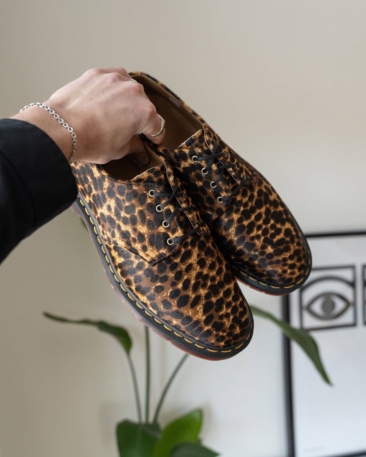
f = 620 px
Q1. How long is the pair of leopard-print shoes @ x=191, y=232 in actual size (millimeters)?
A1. 302

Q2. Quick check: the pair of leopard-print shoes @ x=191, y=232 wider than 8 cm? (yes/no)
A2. Yes.

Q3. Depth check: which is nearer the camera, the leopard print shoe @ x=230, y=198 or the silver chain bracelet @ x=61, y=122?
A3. silver chain bracelet

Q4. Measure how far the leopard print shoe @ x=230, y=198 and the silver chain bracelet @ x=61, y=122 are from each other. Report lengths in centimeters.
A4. 20.0

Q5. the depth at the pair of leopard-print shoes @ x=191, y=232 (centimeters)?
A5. 61.4

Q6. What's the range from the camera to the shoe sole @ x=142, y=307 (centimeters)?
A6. 62.3

